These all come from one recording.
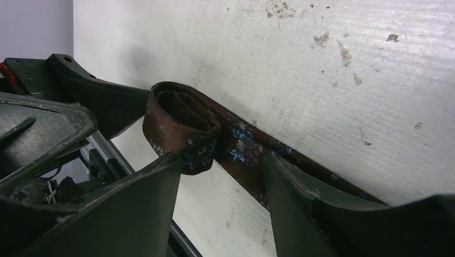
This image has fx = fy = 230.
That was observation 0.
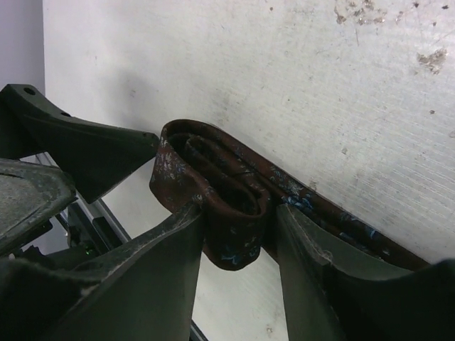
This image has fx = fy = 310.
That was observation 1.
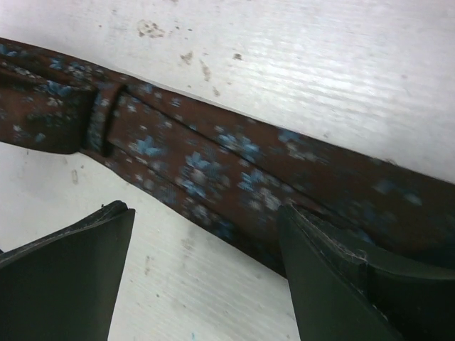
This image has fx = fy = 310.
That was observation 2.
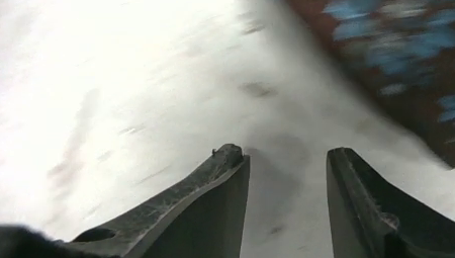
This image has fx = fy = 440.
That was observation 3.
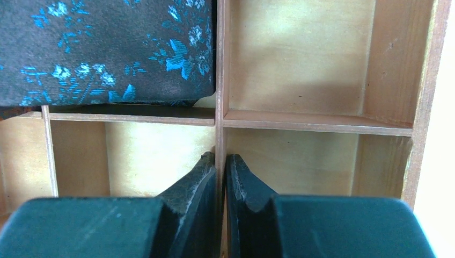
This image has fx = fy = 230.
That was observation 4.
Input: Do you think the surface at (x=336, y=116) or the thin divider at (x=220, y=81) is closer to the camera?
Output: The thin divider at (x=220, y=81).
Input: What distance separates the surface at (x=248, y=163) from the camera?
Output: 15.5 centimetres.
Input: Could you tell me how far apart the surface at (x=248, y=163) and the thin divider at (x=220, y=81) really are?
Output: 6.7 centimetres.
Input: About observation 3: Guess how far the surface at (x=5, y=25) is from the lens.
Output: 16.6 centimetres.
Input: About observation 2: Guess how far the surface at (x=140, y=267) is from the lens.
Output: 21.1 centimetres.
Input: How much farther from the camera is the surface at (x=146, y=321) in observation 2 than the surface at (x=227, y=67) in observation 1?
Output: 3.7 centimetres.
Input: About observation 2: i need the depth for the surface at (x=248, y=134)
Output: 16.7 centimetres.
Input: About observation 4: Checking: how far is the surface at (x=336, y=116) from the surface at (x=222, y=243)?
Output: 9.7 centimetres.
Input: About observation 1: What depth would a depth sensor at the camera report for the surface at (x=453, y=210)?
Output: 10.0 centimetres.
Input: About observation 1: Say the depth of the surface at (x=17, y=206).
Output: 12.8 centimetres.
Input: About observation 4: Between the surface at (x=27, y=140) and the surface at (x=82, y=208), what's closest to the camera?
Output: The surface at (x=82, y=208).
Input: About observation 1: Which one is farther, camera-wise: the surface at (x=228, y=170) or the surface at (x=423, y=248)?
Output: The surface at (x=228, y=170).
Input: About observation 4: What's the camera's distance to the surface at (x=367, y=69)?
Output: 14.0 centimetres.
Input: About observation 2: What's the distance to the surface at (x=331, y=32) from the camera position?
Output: 15.0 centimetres.
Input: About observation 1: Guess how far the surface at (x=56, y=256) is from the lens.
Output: 34.5 centimetres.
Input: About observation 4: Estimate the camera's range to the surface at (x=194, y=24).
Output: 10.1 centimetres.
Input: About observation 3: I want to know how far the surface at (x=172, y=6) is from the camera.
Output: 16.1 centimetres.
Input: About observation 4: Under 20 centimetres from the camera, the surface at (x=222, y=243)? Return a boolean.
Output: True
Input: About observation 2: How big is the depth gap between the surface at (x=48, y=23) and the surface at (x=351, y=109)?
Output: 8.4 centimetres.
